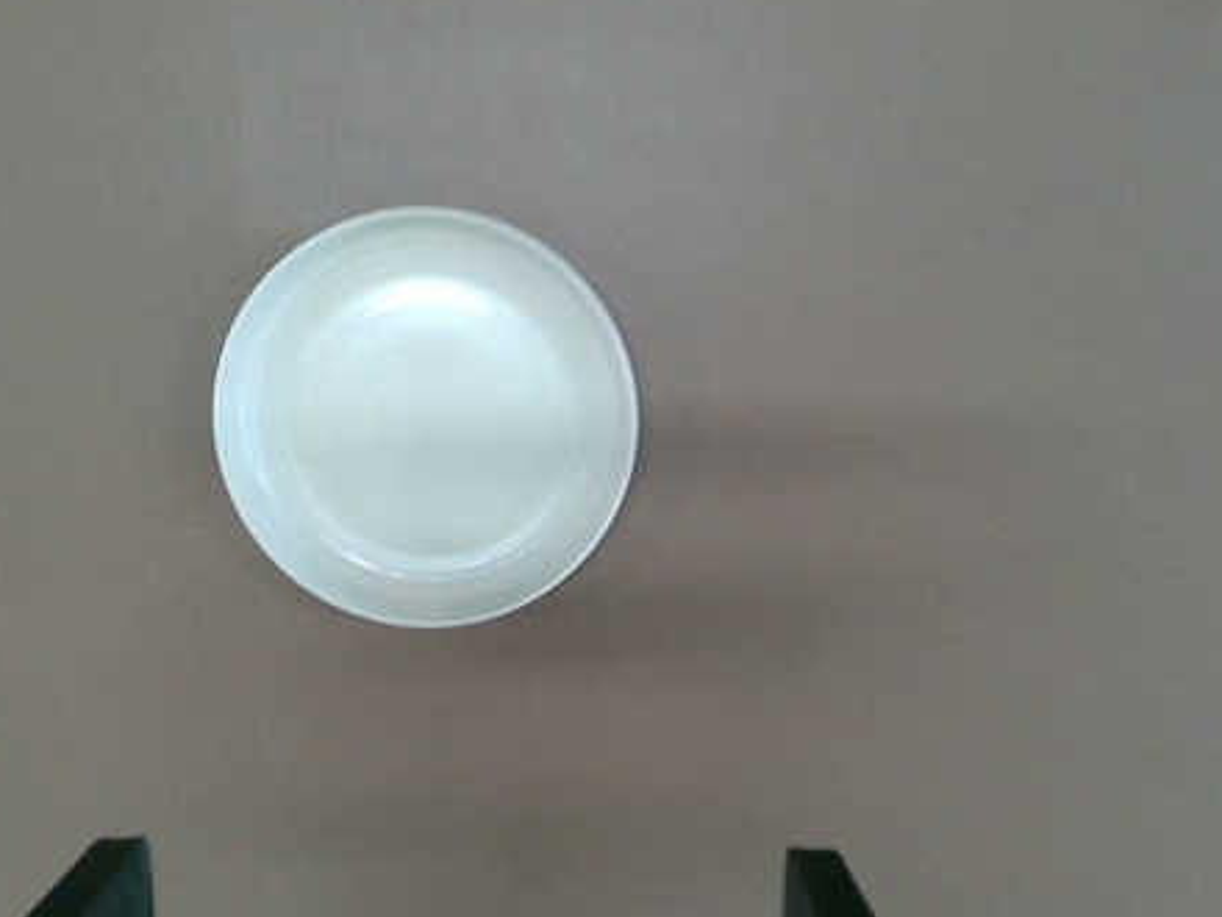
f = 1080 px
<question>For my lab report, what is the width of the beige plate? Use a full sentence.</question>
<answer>To fit around the beige plate, the fingers should spread 20.0 cm.</answer>
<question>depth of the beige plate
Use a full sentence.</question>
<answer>The camera is separated from the beige plate by 52.3 cm.</answer>
